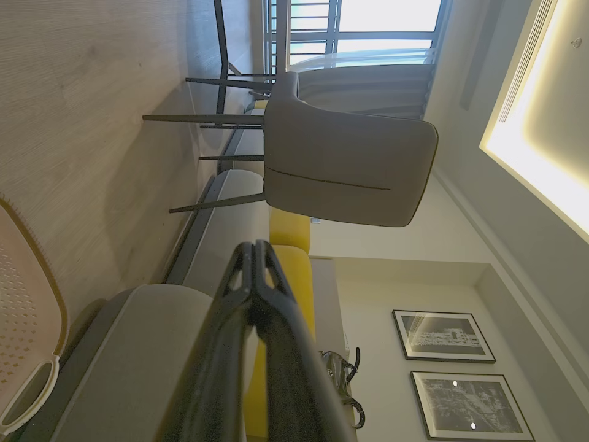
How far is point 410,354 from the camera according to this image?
8.023 feet

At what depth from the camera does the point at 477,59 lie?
3.168m

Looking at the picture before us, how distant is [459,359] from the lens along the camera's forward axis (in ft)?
7.998

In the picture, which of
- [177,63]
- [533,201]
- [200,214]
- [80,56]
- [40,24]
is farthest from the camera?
[533,201]

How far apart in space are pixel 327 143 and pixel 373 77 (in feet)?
7.557

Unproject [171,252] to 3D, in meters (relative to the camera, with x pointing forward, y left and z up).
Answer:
(1.202, 0.514, -0.131)

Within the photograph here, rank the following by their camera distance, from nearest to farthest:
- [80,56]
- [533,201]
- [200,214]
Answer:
1. [80,56]
2. [200,214]
3. [533,201]

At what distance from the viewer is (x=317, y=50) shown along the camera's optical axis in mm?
3596

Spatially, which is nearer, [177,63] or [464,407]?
[177,63]

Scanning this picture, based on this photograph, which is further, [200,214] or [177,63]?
[200,214]

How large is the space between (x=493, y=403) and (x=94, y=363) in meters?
2.553

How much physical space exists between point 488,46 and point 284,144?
3134mm

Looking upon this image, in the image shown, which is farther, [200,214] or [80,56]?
[200,214]

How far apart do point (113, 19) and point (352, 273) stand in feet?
8.622

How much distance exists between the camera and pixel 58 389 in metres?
0.507

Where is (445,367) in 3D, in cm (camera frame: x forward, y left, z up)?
(238.9, -112.9, -110.4)

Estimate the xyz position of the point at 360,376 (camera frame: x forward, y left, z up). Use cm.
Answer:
(228.3, -47.8, -113.8)

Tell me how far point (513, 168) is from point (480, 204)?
67.0 centimetres

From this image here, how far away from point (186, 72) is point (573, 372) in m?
2.855

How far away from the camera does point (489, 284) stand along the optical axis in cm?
276.2

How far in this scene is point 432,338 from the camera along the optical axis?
2.561 metres

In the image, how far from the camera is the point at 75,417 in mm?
469

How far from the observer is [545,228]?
2426 mm
